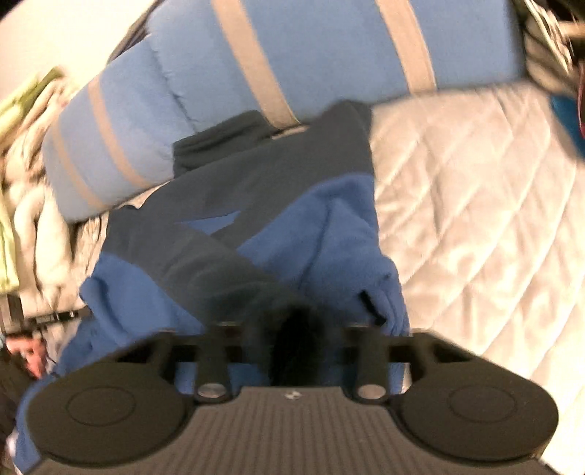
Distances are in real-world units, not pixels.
Prompt: how far between the spot at (513, 249) and the spot at (441, 274)
Response: 2.7 inches

Prompt: I'm trying to tell which is farther from the camera, the spot at (513, 249) or the spot at (417, 169).
Response: the spot at (417, 169)

Prompt: From the camera's viewpoint, is the spot at (242, 233) closer in than the spot at (109, 91)?
Response: yes

Prompt: What depth does the camera see the spot at (156, 139) at?
Response: 17.9 inches

Prompt: Say the depth of the spot at (392, 238).
Response: 9.3 inches

Prompt: i need the depth for the spot at (441, 274)
Response: 7.6 inches

